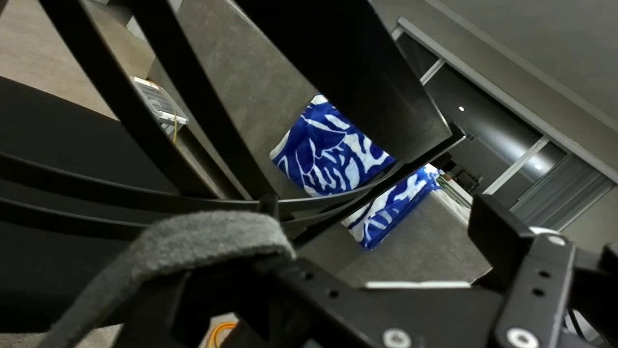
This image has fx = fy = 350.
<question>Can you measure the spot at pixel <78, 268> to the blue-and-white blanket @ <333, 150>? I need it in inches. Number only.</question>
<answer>41.9</answer>
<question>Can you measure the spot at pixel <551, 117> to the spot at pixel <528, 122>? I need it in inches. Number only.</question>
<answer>8.7</answer>
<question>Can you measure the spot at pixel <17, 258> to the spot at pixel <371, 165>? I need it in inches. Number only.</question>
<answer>43.9</answer>
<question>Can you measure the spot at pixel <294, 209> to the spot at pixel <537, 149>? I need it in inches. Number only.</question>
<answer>178.2</answer>
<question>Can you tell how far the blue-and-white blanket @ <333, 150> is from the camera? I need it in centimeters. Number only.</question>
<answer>143.2</answer>
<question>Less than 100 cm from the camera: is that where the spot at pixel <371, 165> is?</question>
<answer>No.</answer>
